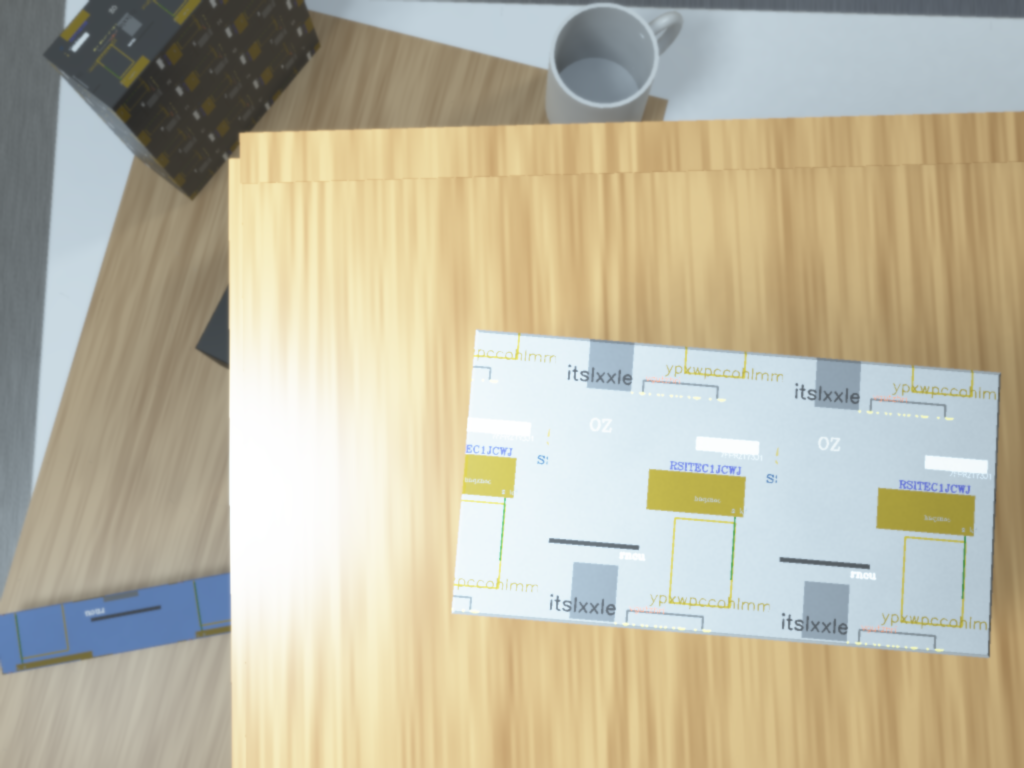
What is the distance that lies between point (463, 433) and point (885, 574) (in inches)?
5.35

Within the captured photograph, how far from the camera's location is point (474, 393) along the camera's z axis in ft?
1.126

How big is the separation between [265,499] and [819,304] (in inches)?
6.98

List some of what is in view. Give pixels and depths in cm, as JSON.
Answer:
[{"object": "box", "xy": [729, 494], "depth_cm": 34.1}]

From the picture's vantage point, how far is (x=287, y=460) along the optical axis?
0.417 m

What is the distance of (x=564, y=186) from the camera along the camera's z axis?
428 mm

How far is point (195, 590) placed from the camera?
3.244 feet

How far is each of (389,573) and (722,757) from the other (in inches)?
4.39

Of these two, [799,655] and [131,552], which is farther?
[131,552]

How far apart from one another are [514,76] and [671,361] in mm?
772

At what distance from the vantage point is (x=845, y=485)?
1.119ft

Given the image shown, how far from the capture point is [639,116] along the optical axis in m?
1.038

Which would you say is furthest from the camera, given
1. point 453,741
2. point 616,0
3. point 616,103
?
point 616,0

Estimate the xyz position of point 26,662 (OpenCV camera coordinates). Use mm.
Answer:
(-343, 197, 982)

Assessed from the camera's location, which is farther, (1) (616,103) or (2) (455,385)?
(1) (616,103)

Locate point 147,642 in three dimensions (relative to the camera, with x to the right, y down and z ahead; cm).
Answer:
(-25.8, 18.3, 98.4)

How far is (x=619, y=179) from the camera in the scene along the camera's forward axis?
428 mm

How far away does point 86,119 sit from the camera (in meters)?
1.075
